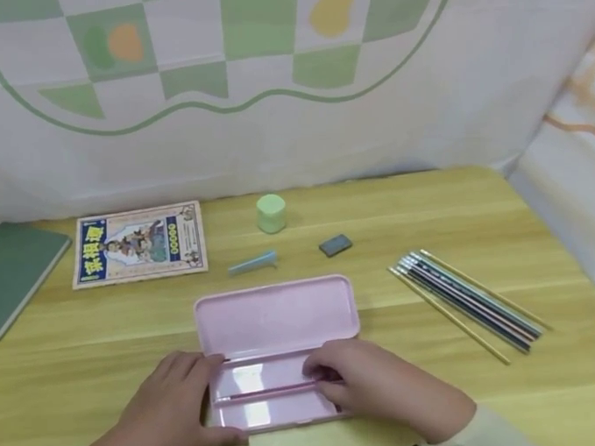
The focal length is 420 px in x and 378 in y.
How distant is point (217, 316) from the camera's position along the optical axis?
518mm

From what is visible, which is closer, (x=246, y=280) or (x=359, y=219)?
(x=246, y=280)

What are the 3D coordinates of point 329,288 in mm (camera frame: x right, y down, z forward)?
(39, 92, 544)

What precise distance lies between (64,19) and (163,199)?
1.126 ft

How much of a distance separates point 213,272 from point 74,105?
0.322 m

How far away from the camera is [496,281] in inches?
25.08

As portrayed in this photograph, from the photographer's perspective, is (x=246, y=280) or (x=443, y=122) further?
(x=443, y=122)

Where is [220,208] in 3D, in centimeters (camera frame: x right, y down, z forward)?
(-13.3, -2.9, 71.8)

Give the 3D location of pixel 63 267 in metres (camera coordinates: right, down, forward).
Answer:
(-0.367, 0.079, 0.609)

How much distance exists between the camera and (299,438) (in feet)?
1.560

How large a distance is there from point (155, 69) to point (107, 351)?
40.8cm

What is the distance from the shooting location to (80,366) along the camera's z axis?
1.626ft

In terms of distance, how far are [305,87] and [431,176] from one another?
325mm

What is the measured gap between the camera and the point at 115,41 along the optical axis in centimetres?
45.2

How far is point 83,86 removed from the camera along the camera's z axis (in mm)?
482

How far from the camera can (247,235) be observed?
675 mm

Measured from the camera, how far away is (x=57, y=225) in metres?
0.665

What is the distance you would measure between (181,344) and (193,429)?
144 mm

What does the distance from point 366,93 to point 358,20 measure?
0.412ft

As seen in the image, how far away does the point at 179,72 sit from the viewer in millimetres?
510
